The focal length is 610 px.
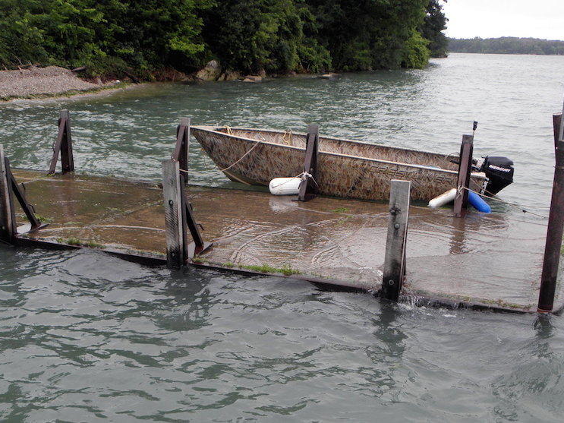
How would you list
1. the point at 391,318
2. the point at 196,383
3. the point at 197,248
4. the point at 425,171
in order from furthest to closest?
1. the point at 425,171
2. the point at 197,248
3. the point at 391,318
4. the point at 196,383

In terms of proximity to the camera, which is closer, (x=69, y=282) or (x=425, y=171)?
(x=69, y=282)

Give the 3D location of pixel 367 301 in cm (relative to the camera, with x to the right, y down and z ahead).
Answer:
(96, 101, 682)

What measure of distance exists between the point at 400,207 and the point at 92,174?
324 inches

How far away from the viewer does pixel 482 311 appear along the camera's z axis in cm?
653

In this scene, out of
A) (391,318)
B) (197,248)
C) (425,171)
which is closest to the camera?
(391,318)

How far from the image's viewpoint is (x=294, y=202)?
1019cm

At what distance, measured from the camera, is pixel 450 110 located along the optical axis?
92.6 feet

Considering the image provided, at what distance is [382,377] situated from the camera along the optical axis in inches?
221

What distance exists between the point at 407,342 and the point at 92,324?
3292 mm

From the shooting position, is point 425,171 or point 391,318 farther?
point 425,171

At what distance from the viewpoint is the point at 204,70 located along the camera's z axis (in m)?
38.0

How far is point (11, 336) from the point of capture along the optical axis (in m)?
6.17

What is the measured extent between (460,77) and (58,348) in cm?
5177

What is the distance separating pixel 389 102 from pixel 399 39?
28.8m

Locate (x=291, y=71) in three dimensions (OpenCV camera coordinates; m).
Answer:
(0.67, -10.34, 44.81)

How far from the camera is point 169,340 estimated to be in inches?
242

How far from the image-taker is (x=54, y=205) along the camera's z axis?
970 cm

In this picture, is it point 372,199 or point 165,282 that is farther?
point 372,199

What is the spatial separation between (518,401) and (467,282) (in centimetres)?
188

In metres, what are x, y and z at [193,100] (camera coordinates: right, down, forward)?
(-4.06, -5.07, 27.71)

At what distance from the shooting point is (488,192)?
10.5 m

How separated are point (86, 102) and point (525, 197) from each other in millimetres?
18751
